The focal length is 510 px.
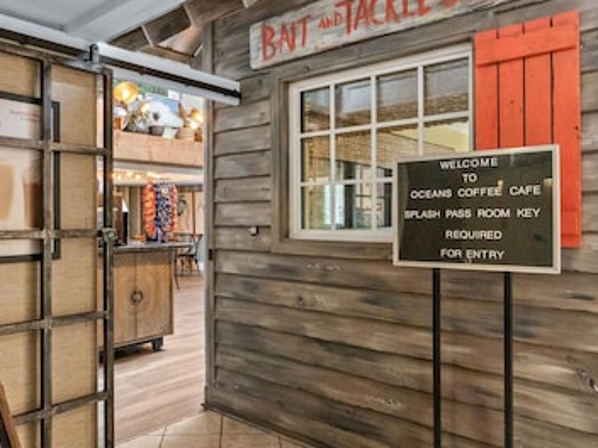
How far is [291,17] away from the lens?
3.05 metres

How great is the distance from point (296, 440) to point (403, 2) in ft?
8.40

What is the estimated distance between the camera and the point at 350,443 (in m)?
2.90

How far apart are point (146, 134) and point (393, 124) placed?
4.73 m

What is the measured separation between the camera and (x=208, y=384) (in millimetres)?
3610

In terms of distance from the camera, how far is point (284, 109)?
10.4 ft

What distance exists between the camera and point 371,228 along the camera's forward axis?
116 inches

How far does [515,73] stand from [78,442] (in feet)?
8.98

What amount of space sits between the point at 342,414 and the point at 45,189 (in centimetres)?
201

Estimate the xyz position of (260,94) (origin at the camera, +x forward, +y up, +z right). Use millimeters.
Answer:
(3272, 851, -261)

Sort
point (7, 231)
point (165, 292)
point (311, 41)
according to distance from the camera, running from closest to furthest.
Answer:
point (7, 231) < point (311, 41) < point (165, 292)

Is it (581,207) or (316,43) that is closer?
(581,207)

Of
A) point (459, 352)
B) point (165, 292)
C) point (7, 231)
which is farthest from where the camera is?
point (165, 292)

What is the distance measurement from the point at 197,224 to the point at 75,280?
12.7m

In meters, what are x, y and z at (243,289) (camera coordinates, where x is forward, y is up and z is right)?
(3.40, -0.44, -0.38)

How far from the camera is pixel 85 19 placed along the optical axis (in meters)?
2.67

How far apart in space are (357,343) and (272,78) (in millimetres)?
1691

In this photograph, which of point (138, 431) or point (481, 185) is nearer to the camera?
point (481, 185)

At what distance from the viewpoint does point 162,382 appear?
416cm

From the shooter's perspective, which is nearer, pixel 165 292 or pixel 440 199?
pixel 440 199

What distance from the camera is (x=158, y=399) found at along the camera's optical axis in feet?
12.4

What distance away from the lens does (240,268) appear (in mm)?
3411

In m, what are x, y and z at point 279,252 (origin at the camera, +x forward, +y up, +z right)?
(3.19, -0.17, -0.14)
